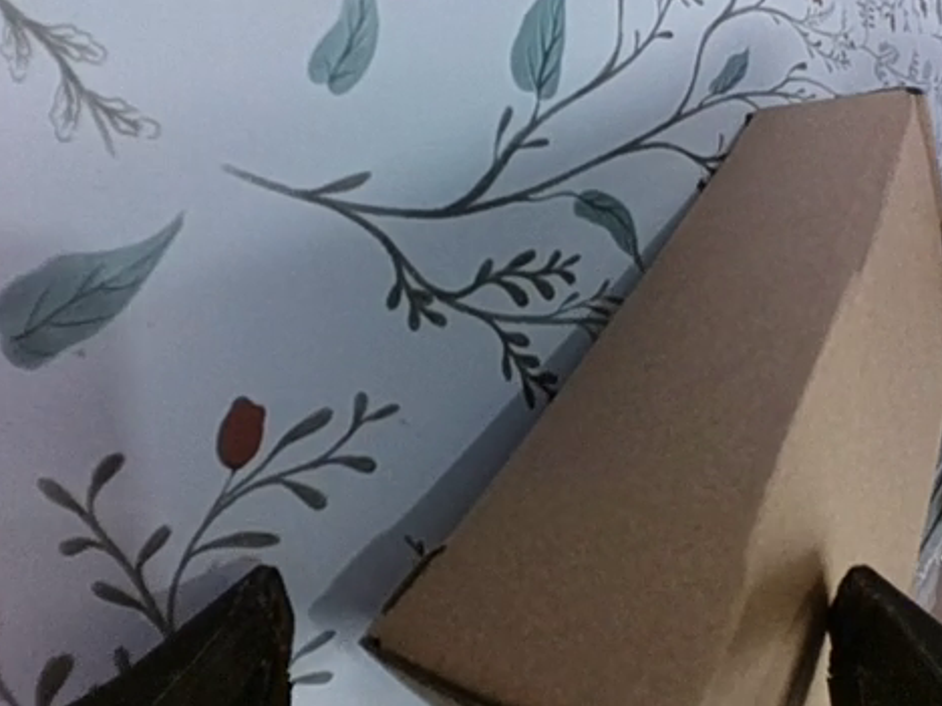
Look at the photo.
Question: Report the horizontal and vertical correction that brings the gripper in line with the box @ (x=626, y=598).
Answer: Right 0.8 centimeters / up 1.3 centimeters.

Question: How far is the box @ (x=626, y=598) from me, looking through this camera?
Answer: 8.1 centimeters.

